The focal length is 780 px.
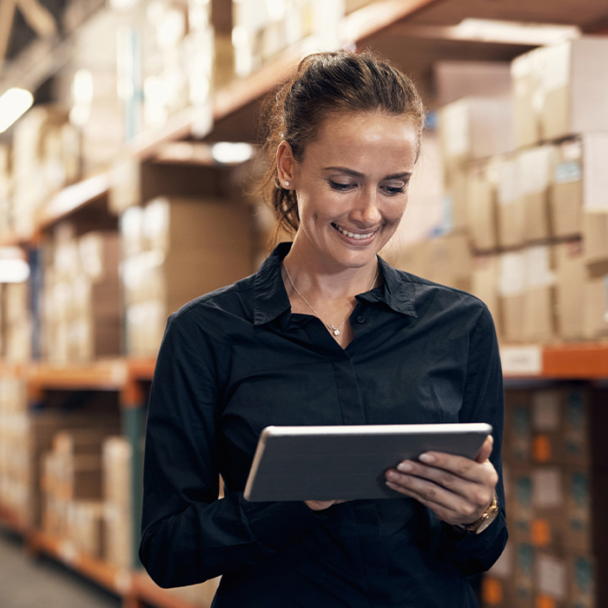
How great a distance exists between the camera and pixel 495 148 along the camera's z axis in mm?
2320

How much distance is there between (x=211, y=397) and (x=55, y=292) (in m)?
3.84

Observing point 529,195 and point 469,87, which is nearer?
point 529,195

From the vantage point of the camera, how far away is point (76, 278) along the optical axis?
441 cm

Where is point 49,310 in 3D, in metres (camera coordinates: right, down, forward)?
(-1.57, 0.04, 4.81)

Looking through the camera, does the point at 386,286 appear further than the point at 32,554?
No

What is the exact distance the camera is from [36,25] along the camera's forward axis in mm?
6625

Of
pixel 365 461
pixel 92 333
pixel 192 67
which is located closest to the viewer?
pixel 365 461

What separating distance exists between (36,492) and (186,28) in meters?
3.19

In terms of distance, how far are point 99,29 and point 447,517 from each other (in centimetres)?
646

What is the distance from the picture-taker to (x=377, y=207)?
1164mm

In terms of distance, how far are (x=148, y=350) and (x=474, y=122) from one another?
187cm

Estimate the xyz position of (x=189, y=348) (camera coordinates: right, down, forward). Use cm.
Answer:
(-17, 7, 118)

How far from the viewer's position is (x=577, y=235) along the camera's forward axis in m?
1.91

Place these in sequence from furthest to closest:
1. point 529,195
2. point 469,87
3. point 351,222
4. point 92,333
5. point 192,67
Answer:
point 92,333 → point 192,67 → point 469,87 → point 529,195 → point 351,222

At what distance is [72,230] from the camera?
4820 millimetres

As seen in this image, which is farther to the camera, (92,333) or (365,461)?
(92,333)

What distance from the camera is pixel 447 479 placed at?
102cm

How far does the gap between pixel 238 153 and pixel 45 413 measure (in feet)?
7.92

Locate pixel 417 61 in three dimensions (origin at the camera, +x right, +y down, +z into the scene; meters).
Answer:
(0.36, -0.77, 2.48)

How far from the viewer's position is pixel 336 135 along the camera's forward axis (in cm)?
117

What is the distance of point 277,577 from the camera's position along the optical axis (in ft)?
3.86

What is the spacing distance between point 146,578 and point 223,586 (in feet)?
8.30
